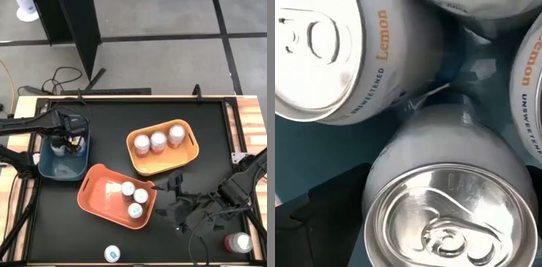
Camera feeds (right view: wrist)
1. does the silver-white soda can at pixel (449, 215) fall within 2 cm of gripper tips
nope
